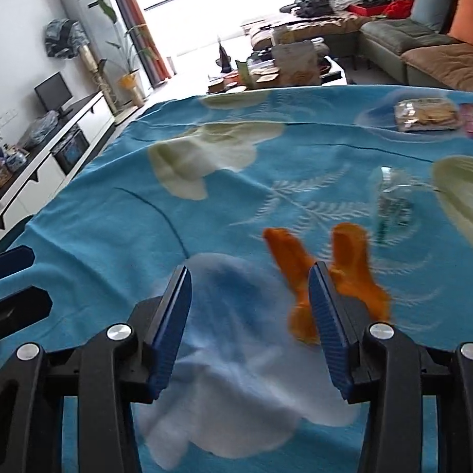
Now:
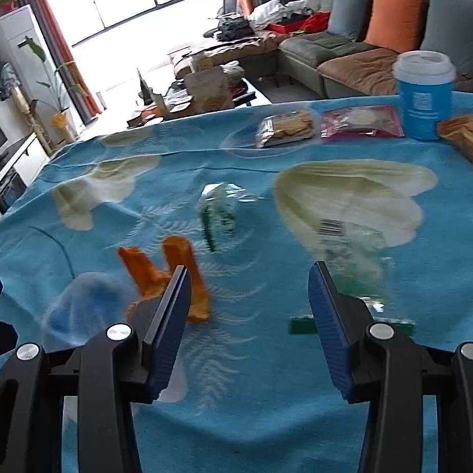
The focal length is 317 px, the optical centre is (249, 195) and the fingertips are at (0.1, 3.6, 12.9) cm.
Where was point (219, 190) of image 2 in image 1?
[401, 174]
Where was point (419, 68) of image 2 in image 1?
out of view
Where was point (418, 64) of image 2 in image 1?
out of view
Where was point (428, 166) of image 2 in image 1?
out of view
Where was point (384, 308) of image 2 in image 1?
out of view
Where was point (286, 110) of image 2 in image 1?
[424, 95]
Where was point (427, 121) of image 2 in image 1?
out of view
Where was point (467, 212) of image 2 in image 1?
out of view
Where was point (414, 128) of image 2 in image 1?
out of view
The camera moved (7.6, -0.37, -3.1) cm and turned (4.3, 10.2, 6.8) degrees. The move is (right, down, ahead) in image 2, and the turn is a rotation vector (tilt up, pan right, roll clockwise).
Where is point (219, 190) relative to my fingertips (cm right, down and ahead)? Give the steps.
In image 1: (401, 174)
Lens distortion: too large to triangulate
Depth by eye ~ 21.1 cm
Right of the camera = (x - centre x) * depth / focal length = (219 - 249) * 21.1 / 317 = -2.0 cm
Down from the camera = (y - centre y) * depth / focal length = (190 - 195) * 21.1 / 317 = -0.3 cm
From the fingertips = (right, down, depth) - fingertips = (-2.0, -0.3, 21.1) - (0.1, 3.6, 12.9) = (-2.1, -3.9, 8.2) cm
Would closing now pinch that exact spot? no
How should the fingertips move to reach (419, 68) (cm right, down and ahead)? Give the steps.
In image 1: out of view, so can't triangulate
Depth by eye ~ 23.2 cm
Right of the camera ~ 14.9 cm
Down from the camera ~ -11.1 cm
From the fingertips = (right, down, depth) - fingertips = (14.9, -11.1, 23.2) - (0.1, 3.6, 12.9) = (14.8, -14.7, 10.3) cm
Would closing now pinch that exact spot? no
